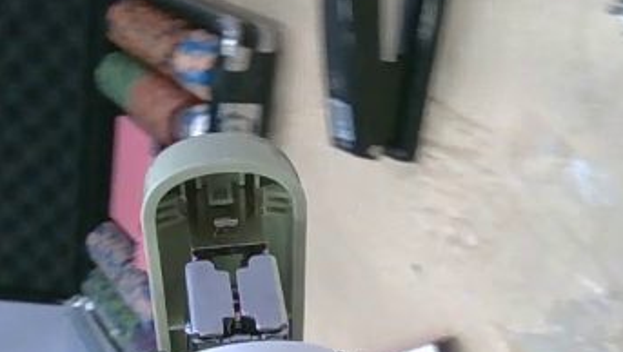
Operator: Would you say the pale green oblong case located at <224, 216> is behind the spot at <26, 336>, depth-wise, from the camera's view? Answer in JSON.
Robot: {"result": false}
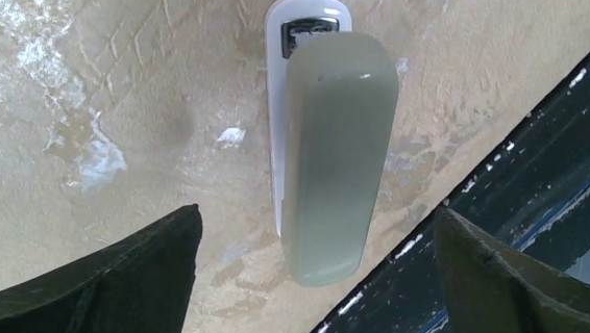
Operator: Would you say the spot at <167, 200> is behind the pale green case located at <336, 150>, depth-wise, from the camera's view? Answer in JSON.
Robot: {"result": true}
